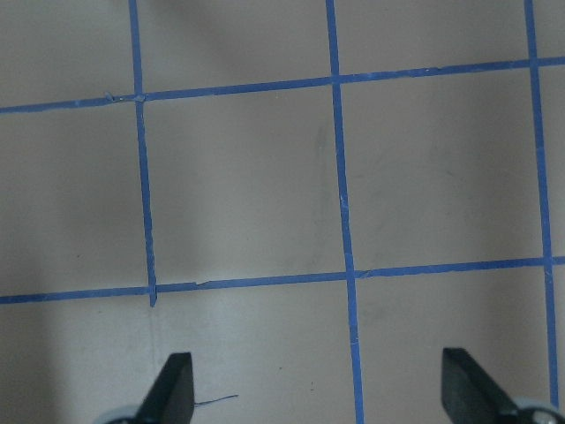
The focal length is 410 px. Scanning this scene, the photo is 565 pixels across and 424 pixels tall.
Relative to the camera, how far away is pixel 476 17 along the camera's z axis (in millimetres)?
491

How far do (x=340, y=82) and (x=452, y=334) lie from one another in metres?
0.336

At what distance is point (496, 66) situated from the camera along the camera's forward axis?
0.490 m

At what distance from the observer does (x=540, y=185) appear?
1.616 feet

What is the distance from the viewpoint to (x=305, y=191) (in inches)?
19.83

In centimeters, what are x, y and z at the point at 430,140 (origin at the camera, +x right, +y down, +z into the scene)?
(17.6, -8.7, 49.6)

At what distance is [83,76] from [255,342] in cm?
39.4

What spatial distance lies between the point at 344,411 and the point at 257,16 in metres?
0.497

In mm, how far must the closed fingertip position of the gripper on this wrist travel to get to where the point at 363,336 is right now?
368

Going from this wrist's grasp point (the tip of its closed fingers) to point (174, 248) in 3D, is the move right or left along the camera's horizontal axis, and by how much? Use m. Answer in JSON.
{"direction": "left", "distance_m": 0.149}

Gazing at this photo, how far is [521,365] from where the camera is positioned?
1.636 feet

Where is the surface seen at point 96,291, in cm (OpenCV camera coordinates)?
(-23.6, 10.0, 51.6)

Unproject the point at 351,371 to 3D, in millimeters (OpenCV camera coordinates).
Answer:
(83, 197, 507)

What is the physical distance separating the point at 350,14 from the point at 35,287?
1.703 feet

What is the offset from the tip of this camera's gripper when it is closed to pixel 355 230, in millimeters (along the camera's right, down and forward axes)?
(75, -34, 342)

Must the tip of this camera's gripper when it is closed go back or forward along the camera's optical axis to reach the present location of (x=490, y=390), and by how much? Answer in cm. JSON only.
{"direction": "back", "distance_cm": 4.6}

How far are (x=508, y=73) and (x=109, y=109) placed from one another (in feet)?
1.598

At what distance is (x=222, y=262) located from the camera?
510 mm

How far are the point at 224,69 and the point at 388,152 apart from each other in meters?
0.225

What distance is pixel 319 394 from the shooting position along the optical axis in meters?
0.509

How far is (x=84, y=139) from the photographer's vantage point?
20.18 inches

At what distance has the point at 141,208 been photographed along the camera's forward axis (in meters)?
0.512
